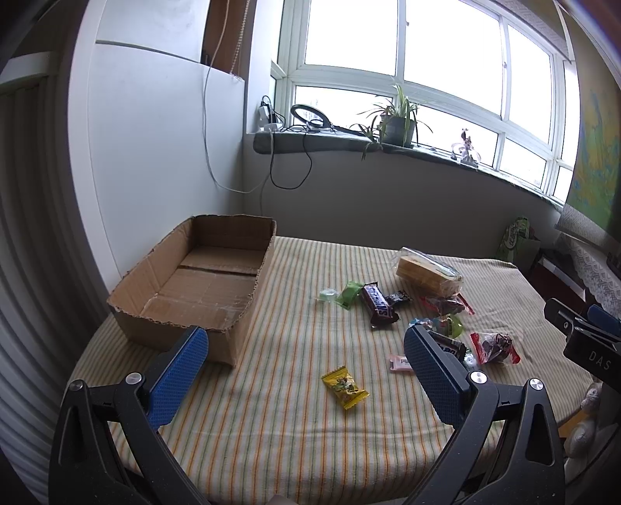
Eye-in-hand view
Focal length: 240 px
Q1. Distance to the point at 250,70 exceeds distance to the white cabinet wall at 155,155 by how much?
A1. 28.7 centimetres

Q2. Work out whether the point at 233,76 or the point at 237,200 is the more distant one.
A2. the point at 237,200

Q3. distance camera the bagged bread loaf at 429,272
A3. 32.6 centimetres

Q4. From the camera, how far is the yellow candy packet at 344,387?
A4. 20.9 centimetres

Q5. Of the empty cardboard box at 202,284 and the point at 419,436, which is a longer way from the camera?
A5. the empty cardboard box at 202,284

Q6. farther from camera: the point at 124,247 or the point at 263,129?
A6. the point at 263,129

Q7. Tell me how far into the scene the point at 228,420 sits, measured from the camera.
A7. 17.5 centimetres

